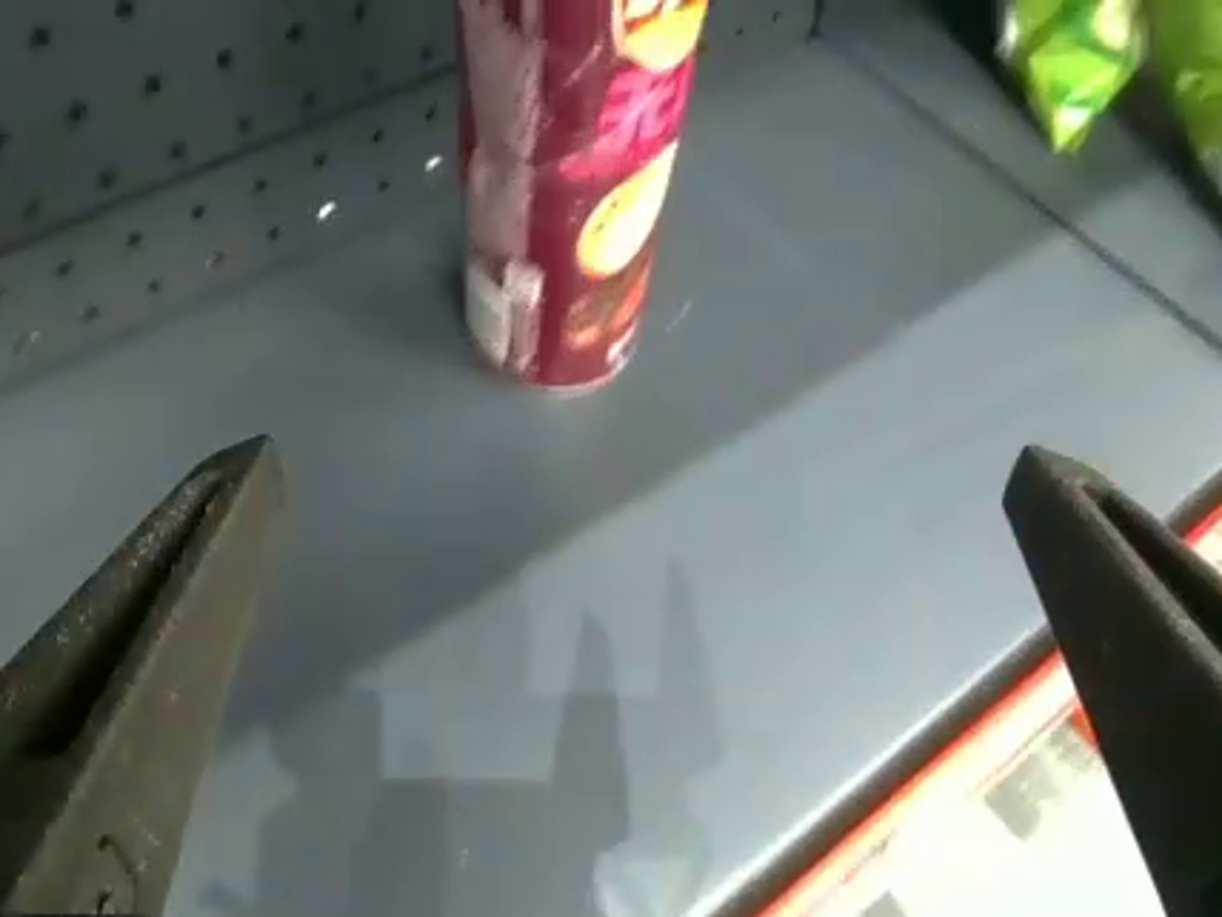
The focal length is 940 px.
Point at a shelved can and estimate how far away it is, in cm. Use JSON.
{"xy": [575, 67], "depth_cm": 22.3}
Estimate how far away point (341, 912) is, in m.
0.248
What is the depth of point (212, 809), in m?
0.256
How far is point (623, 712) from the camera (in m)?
0.281
